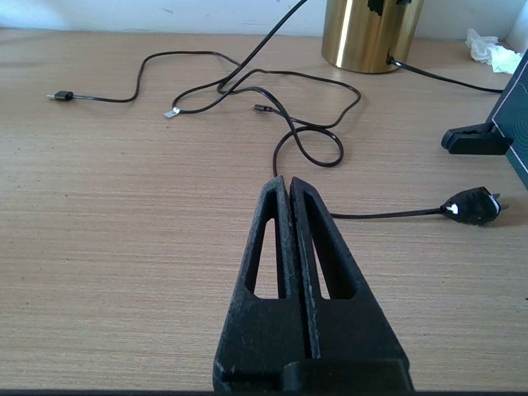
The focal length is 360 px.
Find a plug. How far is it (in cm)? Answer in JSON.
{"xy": [472, 207], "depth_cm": 30.3}
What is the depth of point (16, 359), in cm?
22.5
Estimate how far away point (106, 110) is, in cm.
41.1
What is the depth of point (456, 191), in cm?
33.9
